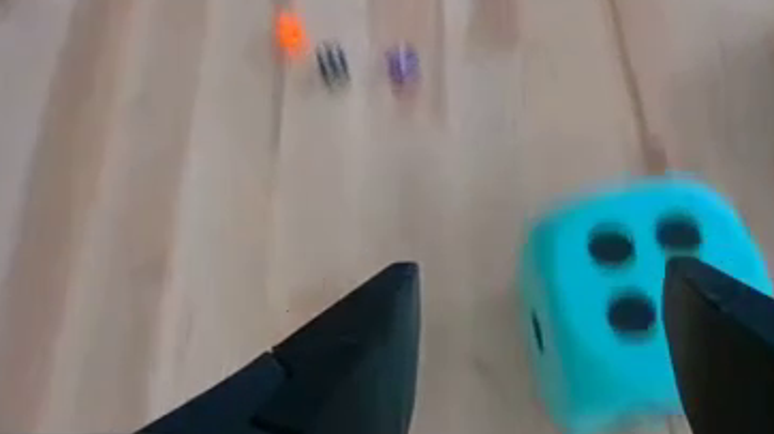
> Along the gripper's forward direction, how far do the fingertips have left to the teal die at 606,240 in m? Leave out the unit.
0.131
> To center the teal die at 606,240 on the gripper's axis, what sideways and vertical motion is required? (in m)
right: 0.030, then down: 0.053
